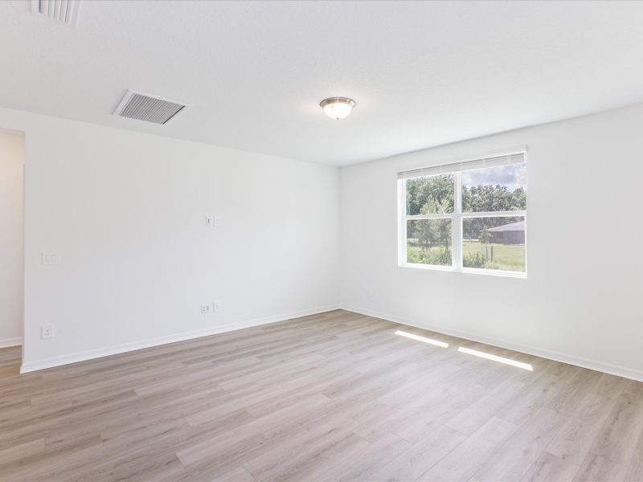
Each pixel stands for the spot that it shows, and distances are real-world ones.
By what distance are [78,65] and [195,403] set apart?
2.61 metres

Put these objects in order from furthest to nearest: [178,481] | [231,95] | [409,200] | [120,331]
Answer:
[409,200], [120,331], [231,95], [178,481]

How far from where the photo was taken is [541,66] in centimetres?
233

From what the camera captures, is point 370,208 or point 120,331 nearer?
point 120,331

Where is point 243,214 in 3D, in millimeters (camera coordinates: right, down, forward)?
(-1108, -369, 4734)

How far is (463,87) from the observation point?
2674 millimetres

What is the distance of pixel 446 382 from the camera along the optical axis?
299 cm

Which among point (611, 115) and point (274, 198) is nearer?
point (611, 115)

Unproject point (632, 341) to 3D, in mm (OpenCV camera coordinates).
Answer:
(2838, 914, 3059)

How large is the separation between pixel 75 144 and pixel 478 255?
15.6 ft

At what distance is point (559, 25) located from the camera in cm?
188

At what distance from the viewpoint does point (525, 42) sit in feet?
6.71

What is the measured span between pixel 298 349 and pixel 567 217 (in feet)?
10.4

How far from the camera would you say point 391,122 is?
3.48m

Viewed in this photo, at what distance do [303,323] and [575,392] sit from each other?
3229mm

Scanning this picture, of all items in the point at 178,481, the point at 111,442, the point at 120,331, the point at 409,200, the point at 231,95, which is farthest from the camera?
the point at 409,200

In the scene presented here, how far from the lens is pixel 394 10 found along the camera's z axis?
1.76 metres

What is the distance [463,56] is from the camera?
221 cm

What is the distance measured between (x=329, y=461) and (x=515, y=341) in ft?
9.25

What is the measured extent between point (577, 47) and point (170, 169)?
3995 millimetres

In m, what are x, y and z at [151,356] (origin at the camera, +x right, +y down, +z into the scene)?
(-1.85, 1.25, 3.64)

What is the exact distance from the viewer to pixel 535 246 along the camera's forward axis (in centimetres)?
363

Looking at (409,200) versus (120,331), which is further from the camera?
(409,200)
